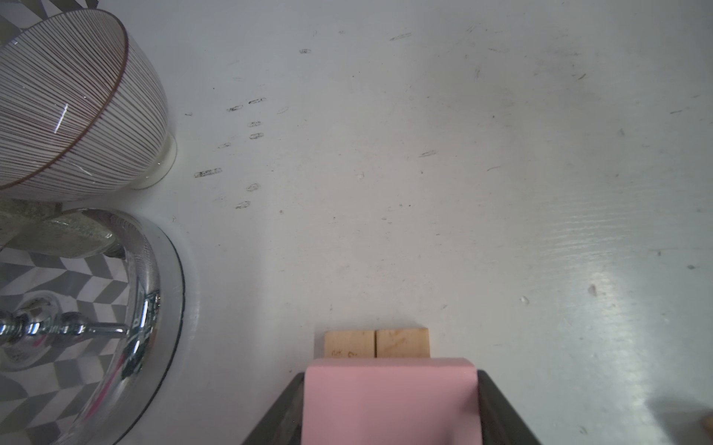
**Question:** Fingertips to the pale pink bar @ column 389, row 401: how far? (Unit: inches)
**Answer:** About 0.6 inches straight-line.

